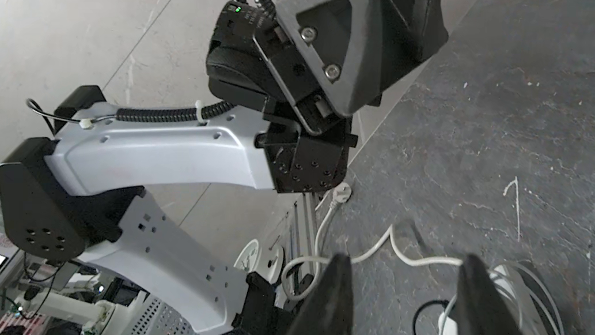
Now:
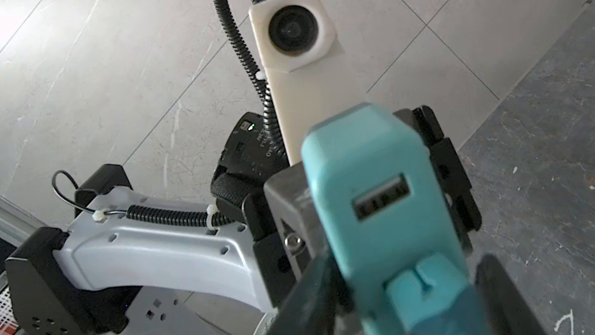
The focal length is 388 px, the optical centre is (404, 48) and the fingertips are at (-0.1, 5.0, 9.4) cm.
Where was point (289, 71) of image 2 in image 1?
out of view
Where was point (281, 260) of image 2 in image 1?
[295, 64]
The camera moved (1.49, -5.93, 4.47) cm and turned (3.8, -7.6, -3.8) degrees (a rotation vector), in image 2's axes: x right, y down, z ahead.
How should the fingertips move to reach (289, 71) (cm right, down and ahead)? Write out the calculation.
In image 1: out of view, so can't triangulate
Estimated depth ~ 17.8 cm
Right of the camera = (x - centre x) * depth / focal length = (289 - 404) * 17.8 / 388 = -5.3 cm
Down from the camera = (y - centre y) * depth / focal length = (71 - 48) * 17.8 / 388 = 1.1 cm
From the fingertips = (right, down, depth) - fingertips = (-5.3, 1.1, 17.8) - (-0.1, 5.0, 9.4) = (-5.2, -3.9, 8.4) cm
If I closed now, would that point be between the fingertips? no
